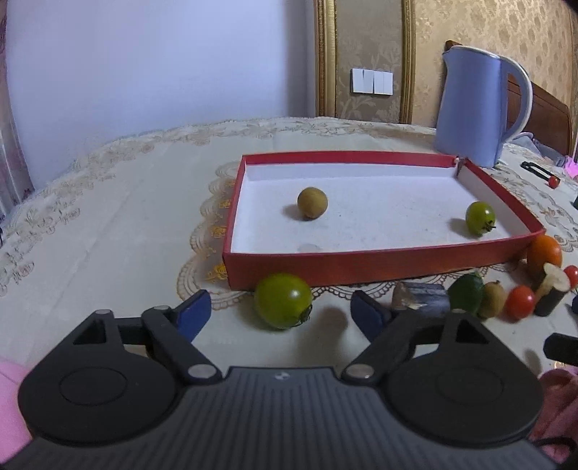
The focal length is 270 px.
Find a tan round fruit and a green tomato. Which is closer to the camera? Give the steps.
Tan round fruit: at (311, 201), depth ≈ 23.9 cm
Green tomato: at (284, 297), depth ≈ 14.5 cm
Compare the depths: 14.5 < 23.9
Closer to the camera: green tomato
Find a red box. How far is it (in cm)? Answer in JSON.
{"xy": [392, 203], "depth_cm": 27.5}
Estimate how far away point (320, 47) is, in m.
0.714
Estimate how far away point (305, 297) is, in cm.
14.8
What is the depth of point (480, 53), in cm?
30.0
